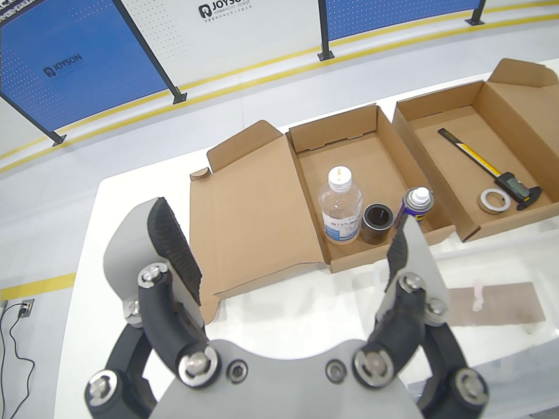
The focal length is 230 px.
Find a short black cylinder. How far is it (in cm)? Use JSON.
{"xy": [377, 220], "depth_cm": 40.5}
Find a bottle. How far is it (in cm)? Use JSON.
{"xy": [340, 197], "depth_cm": 32.1}
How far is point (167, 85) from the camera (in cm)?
218.7
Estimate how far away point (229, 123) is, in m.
1.952
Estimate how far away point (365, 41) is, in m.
2.205
